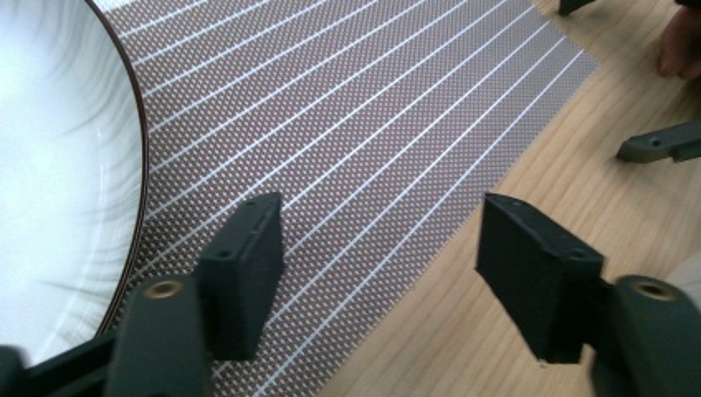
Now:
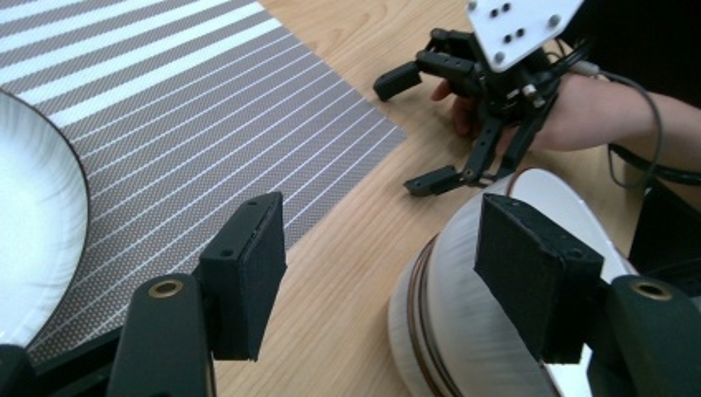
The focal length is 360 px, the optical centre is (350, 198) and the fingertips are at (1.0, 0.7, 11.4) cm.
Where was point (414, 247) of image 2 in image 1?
[626, 238]
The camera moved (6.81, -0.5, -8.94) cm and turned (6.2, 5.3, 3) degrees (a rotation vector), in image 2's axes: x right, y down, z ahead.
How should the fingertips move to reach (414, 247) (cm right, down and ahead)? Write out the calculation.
Same point in image 1: (626, 238)
Lens distortion: small
With the camera's turn undone = (626, 238) rotated by (-6.2, -5.3, -3) degrees = (583, 261)
Disparity in x = 583 - 414 = 169 px
Pixels from centre = 583 - 350 = 233 px
Depth = (focal length * move right - pixels from centre * move ahead) / disparity = (360 * 6.81 - 233 * (-8.94)) / 169 = (2451.6 - (-2083.02)) / 169 = 4534.62 / 169 = 26.8 cm
Right of the camera = (x - centre x) * depth / focal length = (414 - 350) * 26.8 / 360 = 4.8 cm
Down from the camera = (y - centre y) * depth / focal length = (247 - 198) * 26.8 / 360 = 3.6 cm
Offset = (right, down, depth) - fingertips = (4.8, 3.6, 26.8) - (1.0, 0.7, 11.4) = (3.8, 2.9, 15.4) cm
Between the fingers? no
